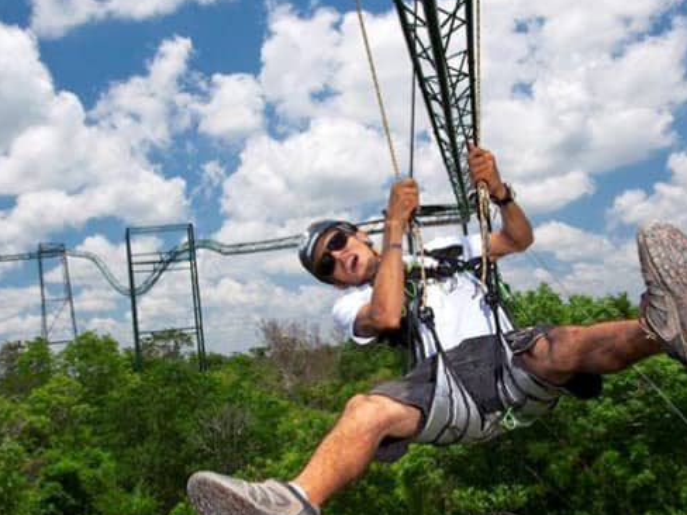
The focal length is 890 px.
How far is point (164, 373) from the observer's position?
29731 millimetres

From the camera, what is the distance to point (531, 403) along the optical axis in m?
3.48

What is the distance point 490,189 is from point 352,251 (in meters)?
0.75

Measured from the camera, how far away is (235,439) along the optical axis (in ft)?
85.1

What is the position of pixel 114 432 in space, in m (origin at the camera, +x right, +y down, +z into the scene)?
(-7.42, 5.66, 29.17)

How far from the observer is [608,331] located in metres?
3.21

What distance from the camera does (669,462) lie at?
2052 cm

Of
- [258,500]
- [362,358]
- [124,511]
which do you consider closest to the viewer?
[258,500]

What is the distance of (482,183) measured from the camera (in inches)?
162

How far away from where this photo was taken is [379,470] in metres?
17.0

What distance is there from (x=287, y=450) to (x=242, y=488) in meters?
21.1

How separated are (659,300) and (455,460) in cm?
1979

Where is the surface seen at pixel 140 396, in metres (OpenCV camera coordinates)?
(-6.48, 4.39, 28.59)

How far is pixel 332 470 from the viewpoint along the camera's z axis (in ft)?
9.59

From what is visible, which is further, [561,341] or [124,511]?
[124,511]

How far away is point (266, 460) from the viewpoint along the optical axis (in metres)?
23.1

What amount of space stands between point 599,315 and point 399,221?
67.9 ft

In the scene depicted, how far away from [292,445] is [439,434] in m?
21.5

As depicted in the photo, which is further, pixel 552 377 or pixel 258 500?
pixel 552 377

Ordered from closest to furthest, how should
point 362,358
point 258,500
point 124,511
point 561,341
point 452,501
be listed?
point 258,500, point 561,341, point 452,501, point 124,511, point 362,358

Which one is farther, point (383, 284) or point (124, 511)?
point (124, 511)

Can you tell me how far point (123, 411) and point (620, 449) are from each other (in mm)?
15486

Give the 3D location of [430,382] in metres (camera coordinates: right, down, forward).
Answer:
(0.32, 0.46, 3.33)
